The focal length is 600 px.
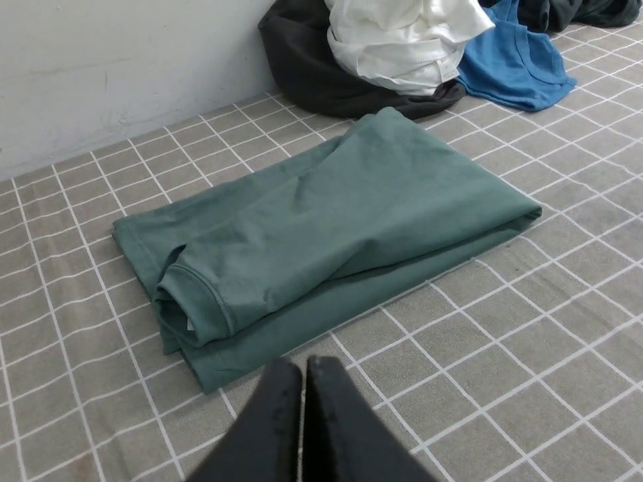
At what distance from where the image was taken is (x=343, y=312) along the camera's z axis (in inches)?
19.13

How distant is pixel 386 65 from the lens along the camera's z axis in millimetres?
689

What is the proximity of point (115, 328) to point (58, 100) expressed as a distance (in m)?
0.310

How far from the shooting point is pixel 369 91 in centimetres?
70.9

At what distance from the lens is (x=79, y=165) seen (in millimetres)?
718

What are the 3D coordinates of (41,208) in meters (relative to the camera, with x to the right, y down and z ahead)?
(-0.309, -0.036, 0.656)

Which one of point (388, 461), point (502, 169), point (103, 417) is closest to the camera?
point (388, 461)

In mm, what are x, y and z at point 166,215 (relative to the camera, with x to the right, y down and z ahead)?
(-161, -26, 621)

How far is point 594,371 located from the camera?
1.455 ft

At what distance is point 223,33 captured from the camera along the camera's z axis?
73.2 centimetres

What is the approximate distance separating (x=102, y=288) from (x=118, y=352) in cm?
8.5

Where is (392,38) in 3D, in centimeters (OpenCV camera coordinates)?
(7.9, -22.9, 69.2)

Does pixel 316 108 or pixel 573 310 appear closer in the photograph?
pixel 573 310

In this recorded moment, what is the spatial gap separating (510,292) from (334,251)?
149 mm

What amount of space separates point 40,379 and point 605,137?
62.8cm

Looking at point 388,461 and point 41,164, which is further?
point 41,164

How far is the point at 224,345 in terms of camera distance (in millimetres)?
458

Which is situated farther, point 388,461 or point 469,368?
point 469,368

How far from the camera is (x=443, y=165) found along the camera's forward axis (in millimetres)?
597

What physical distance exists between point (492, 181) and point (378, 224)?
13.5 centimetres

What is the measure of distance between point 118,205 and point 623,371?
1.637ft

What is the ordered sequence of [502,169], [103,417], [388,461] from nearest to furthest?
[388,461] → [103,417] → [502,169]

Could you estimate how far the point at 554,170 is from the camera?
0.647 meters
